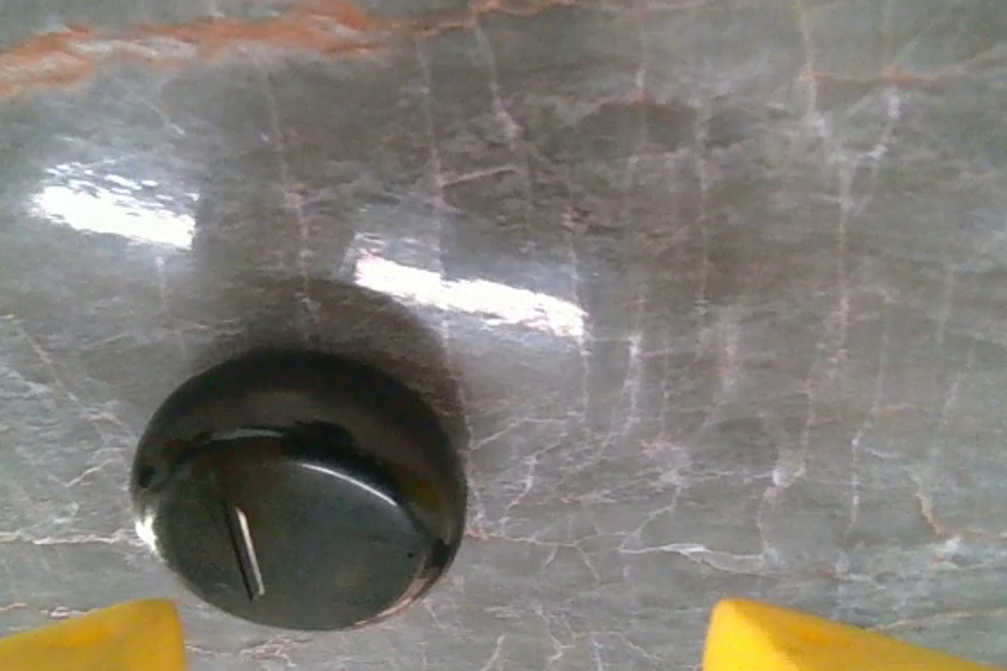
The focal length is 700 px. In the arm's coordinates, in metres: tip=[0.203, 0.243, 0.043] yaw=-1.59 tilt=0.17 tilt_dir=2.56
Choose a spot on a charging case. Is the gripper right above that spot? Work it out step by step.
Charging case: at (301, 494)
Where the gripper would land: (452, 558)
Offset right in the picture ≈ -0.020 m
Offset up in the picture ≈ 0.016 m
Picture right, in the arm's axes = (cos(yaw), sin(yaw)) = (cos(-1.59), sin(-1.59)) = (-0.019, -1.000)
Picture up, in the arm's axes = (-sin(yaw), cos(yaw)) = (1.000, -0.019)
Move = offset right * picture right + offset up * picture up = -0.020 * (-0.019, -1.000) + 0.016 * (1.000, -0.019) = (0.016, 0.020) m
New position = tip + move = (0.203, 0.243) + (0.016, 0.020) = (0.219, 0.263) m
Distance to move = sqrt(0.016^2 + 0.020^2) = 0.026 m
Lined up (within 0.02 m)? 0.026 >= 0.02, so no
